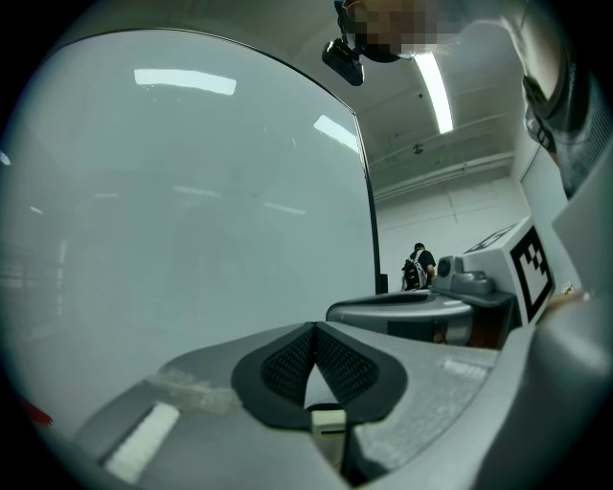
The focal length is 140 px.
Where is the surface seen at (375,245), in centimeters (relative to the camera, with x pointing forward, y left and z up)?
(29.0, -14.0, 0.4)

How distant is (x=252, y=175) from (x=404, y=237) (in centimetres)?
325.1

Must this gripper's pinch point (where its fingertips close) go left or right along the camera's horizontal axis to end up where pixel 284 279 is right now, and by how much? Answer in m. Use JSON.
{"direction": "left", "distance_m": 0.039}

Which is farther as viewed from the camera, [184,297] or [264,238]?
[264,238]

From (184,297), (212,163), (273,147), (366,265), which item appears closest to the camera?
(184,297)

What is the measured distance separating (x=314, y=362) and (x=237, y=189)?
0.19 metres

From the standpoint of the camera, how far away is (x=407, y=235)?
104.34 inches

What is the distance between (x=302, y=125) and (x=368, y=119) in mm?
2963

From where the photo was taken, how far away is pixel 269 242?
16.9 cm

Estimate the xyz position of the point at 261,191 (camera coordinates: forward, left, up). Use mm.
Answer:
(168, 60, 69)

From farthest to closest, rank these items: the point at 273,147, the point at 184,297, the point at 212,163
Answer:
the point at 273,147, the point at 212,163, the point at 184,297

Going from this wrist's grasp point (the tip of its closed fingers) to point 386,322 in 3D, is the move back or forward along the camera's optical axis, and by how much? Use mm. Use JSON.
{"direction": "back", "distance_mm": 29}

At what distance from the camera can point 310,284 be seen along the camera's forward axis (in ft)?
0.64

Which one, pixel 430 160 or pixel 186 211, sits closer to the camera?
pixel 186 211

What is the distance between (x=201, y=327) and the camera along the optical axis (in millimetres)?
115

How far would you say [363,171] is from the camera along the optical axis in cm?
30.2

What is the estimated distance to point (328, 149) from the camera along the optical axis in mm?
246

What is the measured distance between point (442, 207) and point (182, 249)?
3592 mm

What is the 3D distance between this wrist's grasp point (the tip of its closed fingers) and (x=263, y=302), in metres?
0.08

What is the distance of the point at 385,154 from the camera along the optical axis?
2506mm

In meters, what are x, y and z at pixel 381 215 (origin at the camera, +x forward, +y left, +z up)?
(3.117, -1.675, 0.731)

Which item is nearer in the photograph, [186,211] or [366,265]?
[186,211]

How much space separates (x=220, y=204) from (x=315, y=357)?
0.17 m

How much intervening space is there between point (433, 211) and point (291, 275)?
3.42m

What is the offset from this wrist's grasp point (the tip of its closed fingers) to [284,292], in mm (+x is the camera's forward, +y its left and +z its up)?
(64, 38, -3)

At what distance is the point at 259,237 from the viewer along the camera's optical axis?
6.40 inches

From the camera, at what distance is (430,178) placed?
2.29 meters
